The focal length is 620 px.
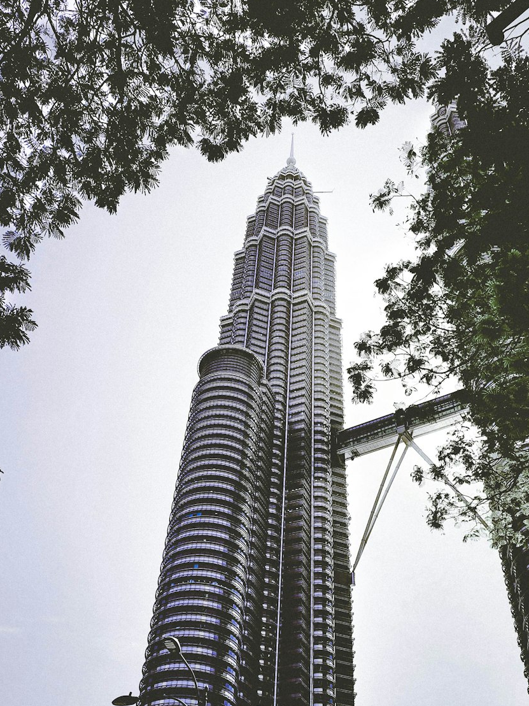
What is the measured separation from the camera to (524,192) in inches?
323

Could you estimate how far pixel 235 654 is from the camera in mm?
77212

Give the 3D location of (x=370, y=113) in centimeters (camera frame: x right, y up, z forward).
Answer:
(175, 391, 1034)

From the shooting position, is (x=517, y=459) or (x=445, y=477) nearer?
(x=517, y=459)

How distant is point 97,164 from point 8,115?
138cm

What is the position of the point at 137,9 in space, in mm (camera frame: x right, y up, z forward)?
(-1690, 4578, 8497)

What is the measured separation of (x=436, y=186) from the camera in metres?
10.1

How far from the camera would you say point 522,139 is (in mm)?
8253

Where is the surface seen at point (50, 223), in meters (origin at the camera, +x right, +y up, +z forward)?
(-3.18, 1.91, 9.32)

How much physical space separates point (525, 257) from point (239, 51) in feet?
18.9

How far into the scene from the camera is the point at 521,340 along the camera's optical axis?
8.03 metres

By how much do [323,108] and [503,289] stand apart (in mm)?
4831

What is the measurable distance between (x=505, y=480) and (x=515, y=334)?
3.32 metres

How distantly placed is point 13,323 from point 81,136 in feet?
9.92

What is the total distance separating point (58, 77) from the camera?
9.18 meters

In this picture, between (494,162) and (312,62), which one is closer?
(494,162)

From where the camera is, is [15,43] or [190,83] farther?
[190,83]

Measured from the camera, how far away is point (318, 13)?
31.5 feet

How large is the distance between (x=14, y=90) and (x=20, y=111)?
0.96ft

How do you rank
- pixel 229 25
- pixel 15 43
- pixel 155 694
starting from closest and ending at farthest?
pixel 15 43, pixel 229 25, pixel 155 694

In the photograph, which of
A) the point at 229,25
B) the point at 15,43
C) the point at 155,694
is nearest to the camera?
the point at 15,43

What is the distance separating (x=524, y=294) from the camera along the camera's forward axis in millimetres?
7335

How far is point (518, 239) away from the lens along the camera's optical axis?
816 centimetres
